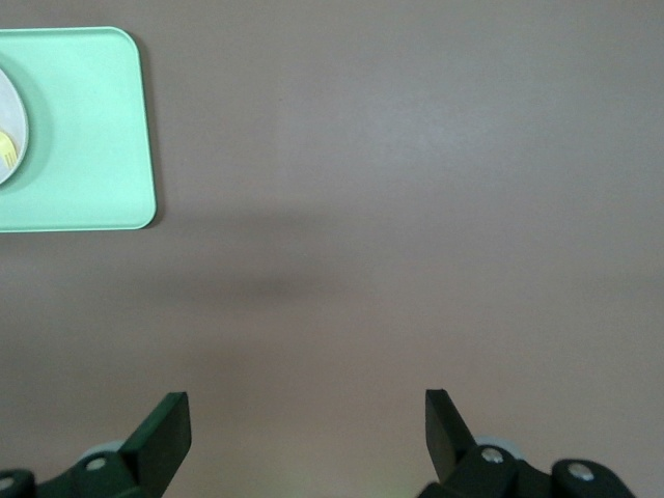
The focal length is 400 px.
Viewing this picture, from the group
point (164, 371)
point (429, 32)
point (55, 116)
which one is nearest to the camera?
point (429, 32)

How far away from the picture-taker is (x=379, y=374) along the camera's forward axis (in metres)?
0.60

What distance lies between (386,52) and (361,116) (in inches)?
3.38

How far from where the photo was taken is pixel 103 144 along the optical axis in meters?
0.55

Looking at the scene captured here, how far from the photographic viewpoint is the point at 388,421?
620 mm

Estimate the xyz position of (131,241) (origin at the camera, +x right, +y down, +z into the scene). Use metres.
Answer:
(-0.293, -0.014, 0.576)

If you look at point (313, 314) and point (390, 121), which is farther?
point (313, 314)

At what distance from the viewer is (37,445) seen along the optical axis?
64.8 centimetres

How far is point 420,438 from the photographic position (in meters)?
0.62

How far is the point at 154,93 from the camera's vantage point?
53.5 centimetres

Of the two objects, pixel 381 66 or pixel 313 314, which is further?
pixel 313 314

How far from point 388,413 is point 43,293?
0.55 m

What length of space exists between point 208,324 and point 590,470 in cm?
56.6

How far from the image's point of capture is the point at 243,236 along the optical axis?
1.869ft

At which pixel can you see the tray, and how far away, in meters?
(72, 130), 0.546 meters

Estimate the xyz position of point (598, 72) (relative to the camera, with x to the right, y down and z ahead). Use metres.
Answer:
(0.340, -0.231, 0.513)

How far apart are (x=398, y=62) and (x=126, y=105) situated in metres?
0.37

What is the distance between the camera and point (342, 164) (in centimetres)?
54.6
